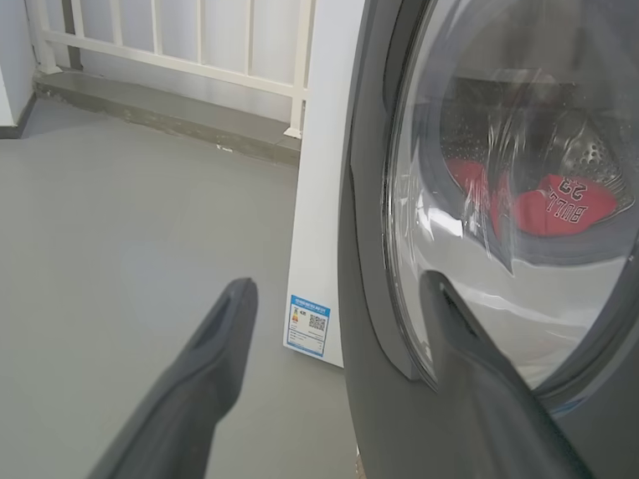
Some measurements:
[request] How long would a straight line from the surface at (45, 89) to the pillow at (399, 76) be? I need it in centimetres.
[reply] No pillow in this image.
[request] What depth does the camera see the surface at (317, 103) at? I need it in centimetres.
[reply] ~45.6 cm.
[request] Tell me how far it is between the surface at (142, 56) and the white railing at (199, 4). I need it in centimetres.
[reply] ~28.0 cm.
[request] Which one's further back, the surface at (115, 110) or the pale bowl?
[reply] No pale bowl in view.
